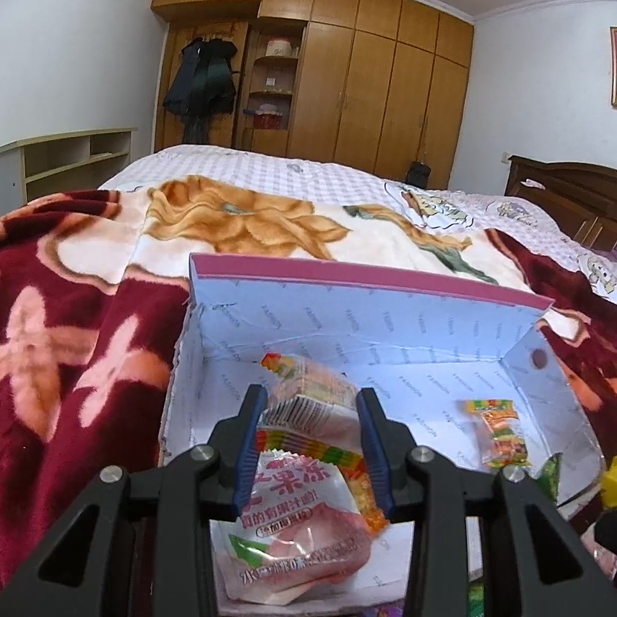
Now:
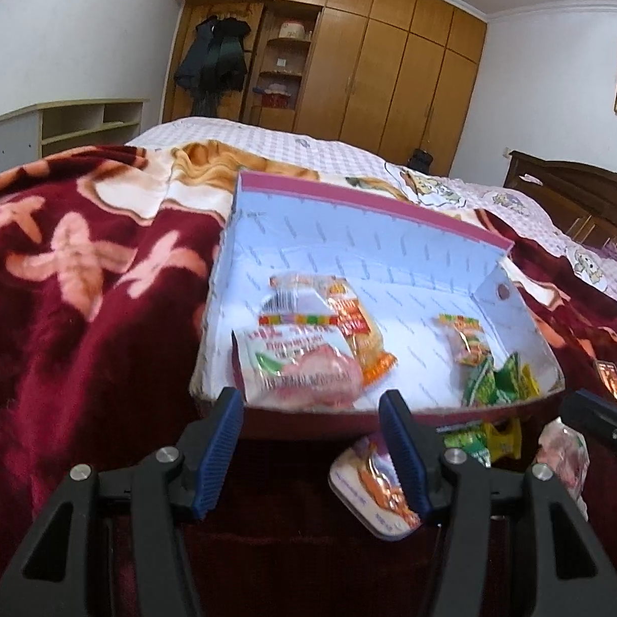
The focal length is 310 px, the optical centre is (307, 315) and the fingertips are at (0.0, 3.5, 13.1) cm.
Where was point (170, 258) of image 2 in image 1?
[124, 364]
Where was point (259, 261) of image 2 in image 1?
[238, 357]
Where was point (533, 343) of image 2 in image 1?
[571, 423]
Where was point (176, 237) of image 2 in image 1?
[134, 329]
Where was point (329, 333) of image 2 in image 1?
[324, 480]
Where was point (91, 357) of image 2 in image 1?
[47, 504]
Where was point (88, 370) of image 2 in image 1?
[45, 521]
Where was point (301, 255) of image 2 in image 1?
[290, 346]
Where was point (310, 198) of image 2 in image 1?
[294, 281]
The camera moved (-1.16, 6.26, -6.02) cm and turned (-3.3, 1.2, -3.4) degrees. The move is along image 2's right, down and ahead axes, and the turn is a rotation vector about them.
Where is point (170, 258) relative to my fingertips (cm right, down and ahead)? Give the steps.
Same point in image 1: (124, 364)
Lens distortion: too large to triangulate
Estimated depth ≈ 23.5 cm
Right of the camera ≈ -11.4 cm
Down from the camera ≈ -4.7 cm
Offset = (right, down, depth) - fingertips = (-11.4, -4.7, 23.5) - (0.0, 3.5, 13.1) = (-11.4, -8.2, 10.4) cm
Would closing now pinch that exact spot? no
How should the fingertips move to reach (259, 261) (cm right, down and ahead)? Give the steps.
Same point in image 1: (238, 357)
Lens distortion: small
With the camera's turn undone = (238, 357) rotated by (3.3, -1.2, 3.4) degrees = (230, 335)
Shift in y = 335 - 261 = 74 px
Pixels from centre = 335 - 315 = 20 px
Depth = (focal length * move down - pixels from centre * move ahead) / shift = (310 * 6.26 - 20 * (-6.02)) / 74 = (1940.6 - (-120.4)) / 74 = 2061 / 74 = 27.9 cm
Right of the camera = (x - centre x) * depth / focal length = (259 - 307) * 27.9 / 310 = -4.3 cm
Down from the camera = (y - centre y) * depth / focal length = (261 - 315) * 27.9 / 310 = -4.9 cm
Offset = (right, down, depth) - fingertips = (-4.3, -4.9, 27.9) - (0.0, 3.5, 13.1) = (-4.3, -8.4, 14.8) cm
Would closing now pinch that exact spot? no
